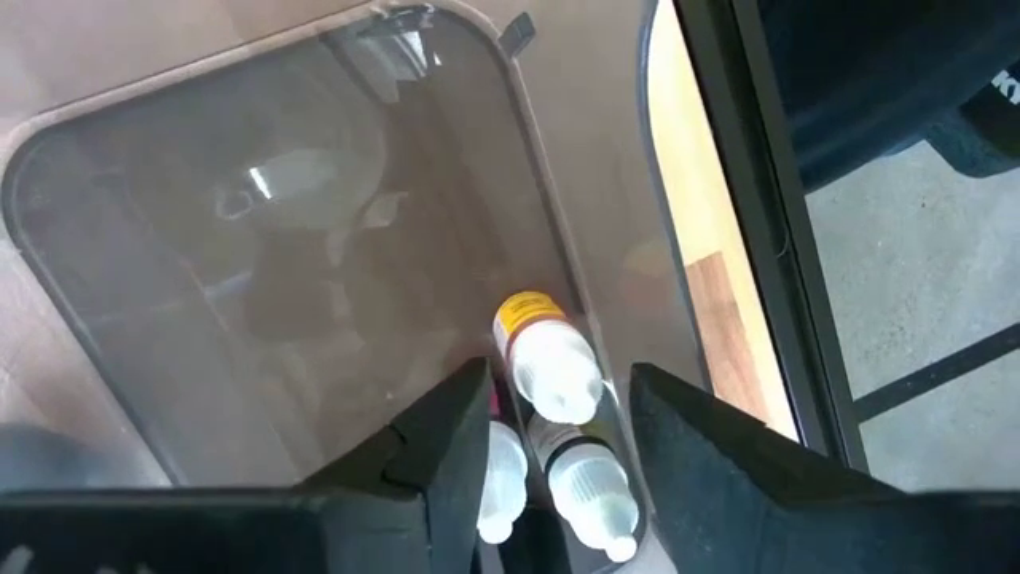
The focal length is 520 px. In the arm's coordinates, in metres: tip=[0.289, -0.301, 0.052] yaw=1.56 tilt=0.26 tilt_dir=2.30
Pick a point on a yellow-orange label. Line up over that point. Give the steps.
Yellow-orange label: at (529, 305)
Spot straight below the gripper: (562, 381)
Offset right in the picture ≈ -0.003 m
Offset up in the picture ≈ 0.013 m
Picture right, in the arm's axes = (cos(yaw), sin(yaw)) = (cos(1.56), sin(1.56)) = (0.011, 1.000)
Picture up, in the arm's axes = (-sin(yaw), cos(yaw)) = (-1.000, 0.011)
Move = offset right * picture right + offset up * picture up = -0.003 * (0.011, 1.000) + 0.013 * (-1.000, 0.011) = (-0.013, -0.003) m
Goal = tip + move = (0.289, -0.301) + (-0.013, -0.003) = (0.276, -0.304) m
Length of the move = sqrt((-0.013)^2 + (-0.003)^2) = 0.013 m
Lined up before the move (within 0.02 m)? 0.013 < 0.02, so yes
